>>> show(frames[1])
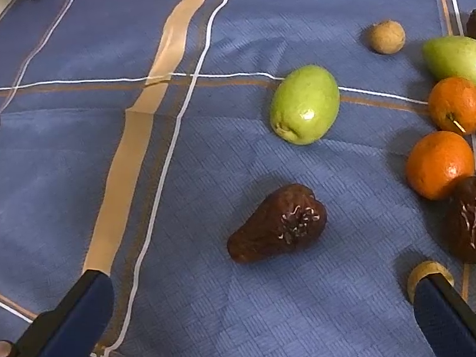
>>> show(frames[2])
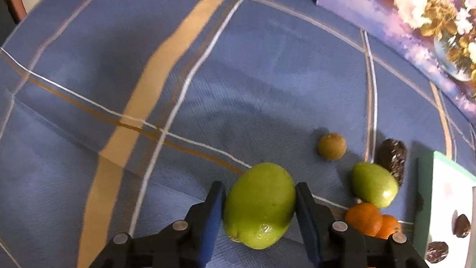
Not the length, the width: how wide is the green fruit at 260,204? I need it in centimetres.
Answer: About 3.7 centimetres
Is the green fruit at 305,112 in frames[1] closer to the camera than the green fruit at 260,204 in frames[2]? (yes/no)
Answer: No
